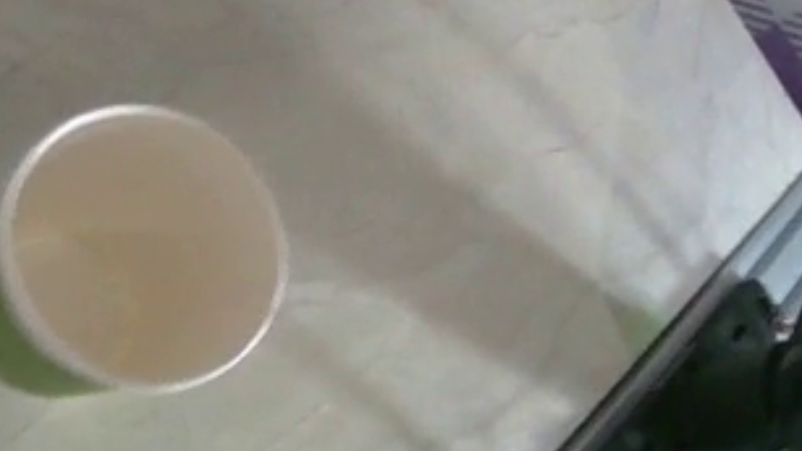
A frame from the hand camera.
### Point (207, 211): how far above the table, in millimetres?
Its height is 93mm.

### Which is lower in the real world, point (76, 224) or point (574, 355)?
Point (574, 355) is lower.

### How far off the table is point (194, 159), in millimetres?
Its height is 101mm.

